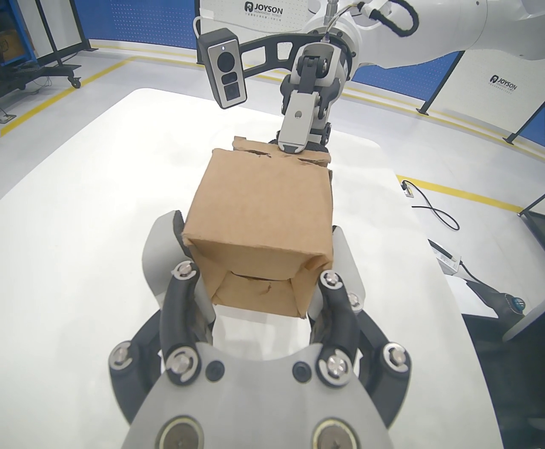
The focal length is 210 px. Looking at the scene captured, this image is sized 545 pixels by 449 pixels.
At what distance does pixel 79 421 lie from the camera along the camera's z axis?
12.7cm

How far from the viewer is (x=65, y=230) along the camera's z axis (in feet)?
0.711

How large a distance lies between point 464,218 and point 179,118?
6.164 feet

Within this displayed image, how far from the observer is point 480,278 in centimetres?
105.9

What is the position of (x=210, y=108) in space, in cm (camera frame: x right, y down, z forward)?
(-11.2, -26.8, 44.6)

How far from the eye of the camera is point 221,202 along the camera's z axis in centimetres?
10.3

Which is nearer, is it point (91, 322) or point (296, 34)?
point (91, 322)

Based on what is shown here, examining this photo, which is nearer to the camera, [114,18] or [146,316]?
[146,316]

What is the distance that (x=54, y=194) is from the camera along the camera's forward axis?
0.242 meters

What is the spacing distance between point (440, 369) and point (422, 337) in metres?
0.033

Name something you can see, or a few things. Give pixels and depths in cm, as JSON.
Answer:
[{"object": "carton", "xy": [259, 204], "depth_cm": 10.4}]

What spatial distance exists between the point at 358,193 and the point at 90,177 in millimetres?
415

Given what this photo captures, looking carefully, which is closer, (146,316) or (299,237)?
(299,237)

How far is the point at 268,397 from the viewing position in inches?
2.11

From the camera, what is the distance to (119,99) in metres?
1.650

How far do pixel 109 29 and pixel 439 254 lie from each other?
3989 mm

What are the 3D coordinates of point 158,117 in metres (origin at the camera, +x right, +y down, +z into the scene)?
(-0.200, -0.217, 0.389)

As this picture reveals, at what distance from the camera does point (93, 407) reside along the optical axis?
5.28 inches
